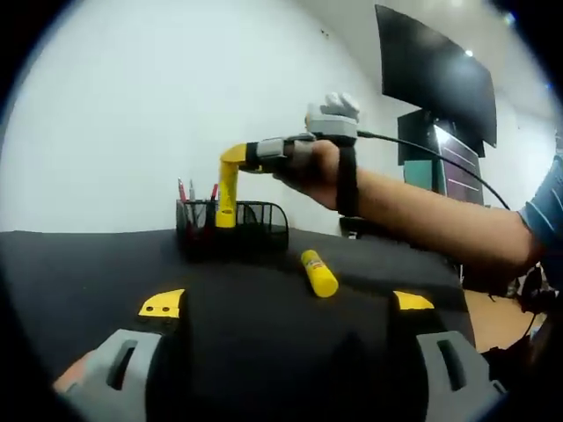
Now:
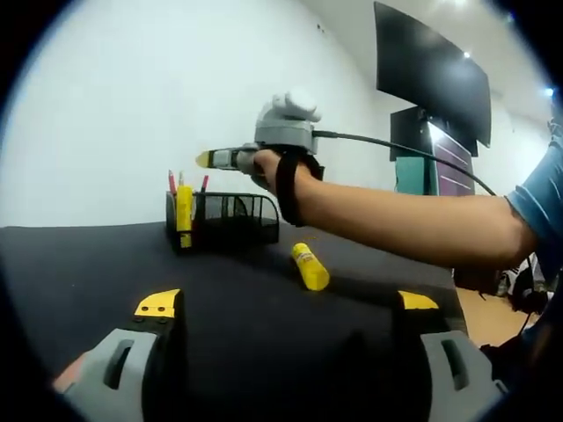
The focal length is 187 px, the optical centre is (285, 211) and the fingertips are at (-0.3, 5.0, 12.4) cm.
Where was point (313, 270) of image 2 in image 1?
[322, 277]
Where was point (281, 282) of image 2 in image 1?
[289, 288]
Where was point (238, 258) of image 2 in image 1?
[247, 265]
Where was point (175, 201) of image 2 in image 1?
[186, 209]
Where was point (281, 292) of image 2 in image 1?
[290, 297]
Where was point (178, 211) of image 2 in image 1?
[188, 218]
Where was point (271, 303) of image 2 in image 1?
[279, 308]
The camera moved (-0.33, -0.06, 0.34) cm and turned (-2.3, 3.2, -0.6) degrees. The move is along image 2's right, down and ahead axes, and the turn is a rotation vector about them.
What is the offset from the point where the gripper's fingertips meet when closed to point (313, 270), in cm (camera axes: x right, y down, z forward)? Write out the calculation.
In image 1: (322, 277)
Lens distortion: small
With the camera's turn undone = (322, 277) rotated by (2.3, -3.2, 0.6) degrees = (310, 268)
Disparity in x = 310 − 313 = -3 px, too small to triangulate
Depth ≈ 20.6 cm
Right of the camera ≈ 3.3 cm
Down from the camera ≈ 6.8 cm
From the fingertips = (right, down, depth) − fingertips = (3.3, 6.8, 20.6) − (-0.3, 5.0, 12.4) = (3.6, 1.8, 8.2) cm
Between the fingers? no
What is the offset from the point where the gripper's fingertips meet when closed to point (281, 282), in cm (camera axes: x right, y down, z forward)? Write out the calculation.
In image 1: (289, 288)
Lens distortion: small
With the camera's turn undone = (289, 288) rotated by (2.3, -3.2, 0.6) degrees = (278, 279)
Disparity in x = 278 − 281 = -3 px, too small to triangulate
Depth ≈ 22.1 cm
Right of the camera ≈ -0.5 cm
Down from the camera ≈ 8.9 cm
From the fingertips = (right, down, depth) − fingertips = (-0.5, 8.9, 22.1) − (-0.3, 5.0, 12.4) = (-0.2, 3.9, 9.7) cm
Between the fingers? no
